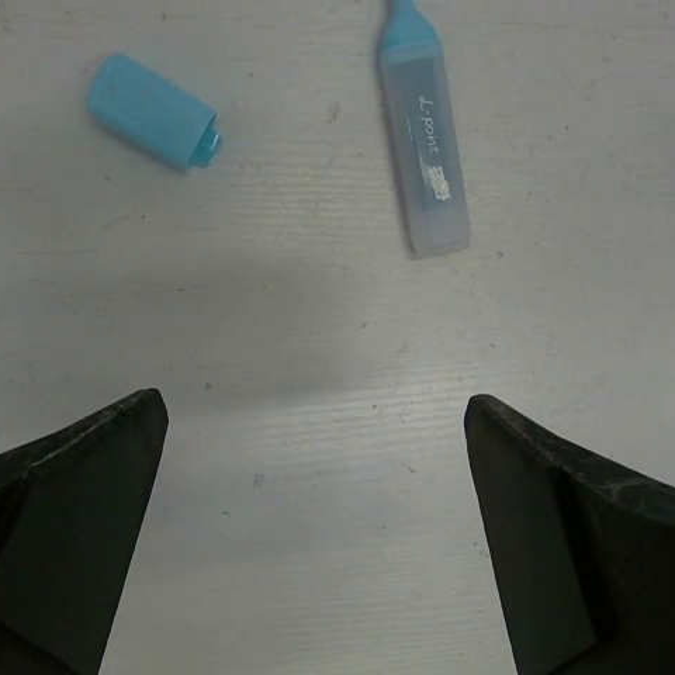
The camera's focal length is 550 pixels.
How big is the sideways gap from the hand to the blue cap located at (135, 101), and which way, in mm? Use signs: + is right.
-62
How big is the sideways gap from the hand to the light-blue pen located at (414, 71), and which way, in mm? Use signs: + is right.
34
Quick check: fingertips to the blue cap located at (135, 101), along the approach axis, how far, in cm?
9.8
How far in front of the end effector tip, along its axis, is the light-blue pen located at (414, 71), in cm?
12.4
